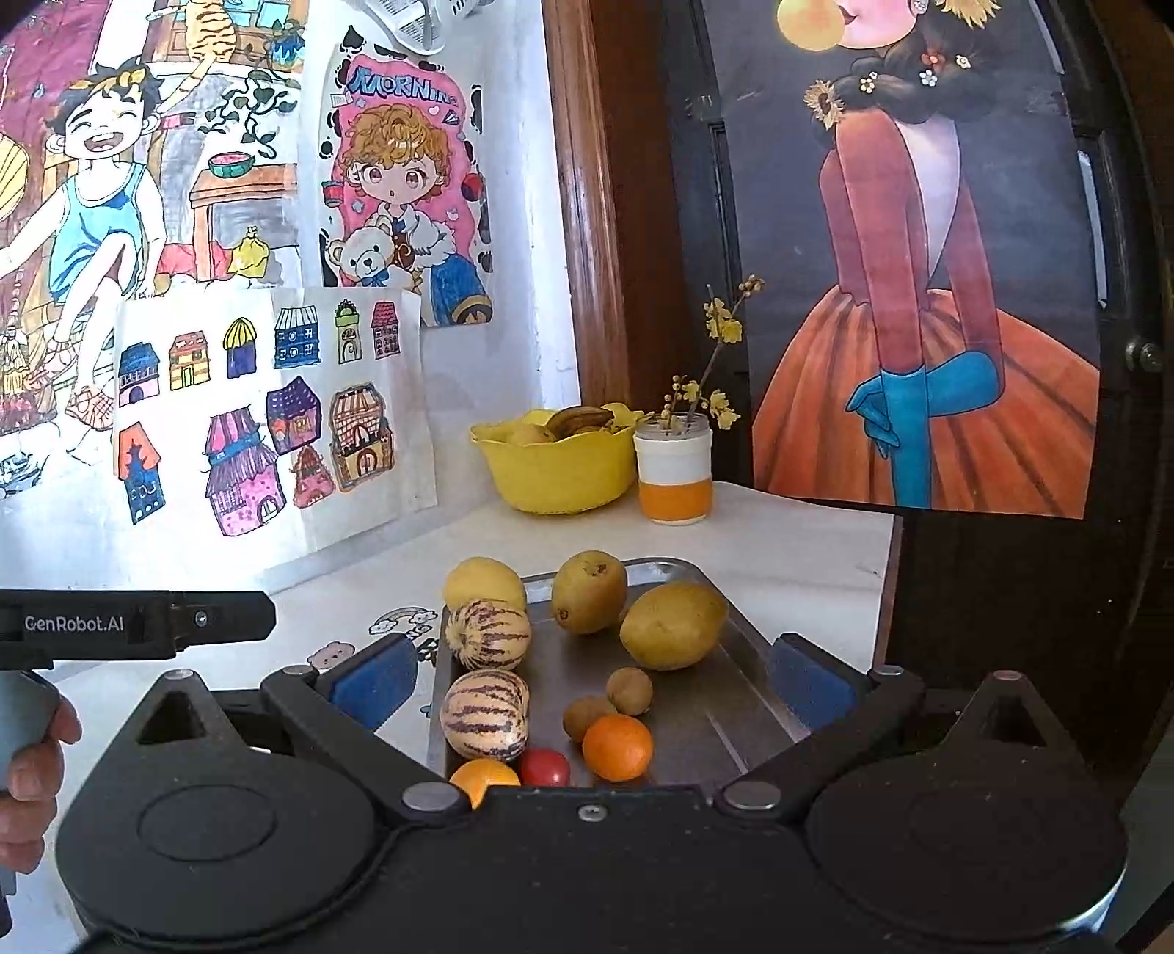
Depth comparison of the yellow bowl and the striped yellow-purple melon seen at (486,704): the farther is the yellow bowl.
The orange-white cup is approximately 75 millimeters in width.
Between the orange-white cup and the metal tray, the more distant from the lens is the orange-white cup.
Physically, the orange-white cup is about 106 millimeters in length.
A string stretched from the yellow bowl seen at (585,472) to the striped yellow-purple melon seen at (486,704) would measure 362 millimeters.
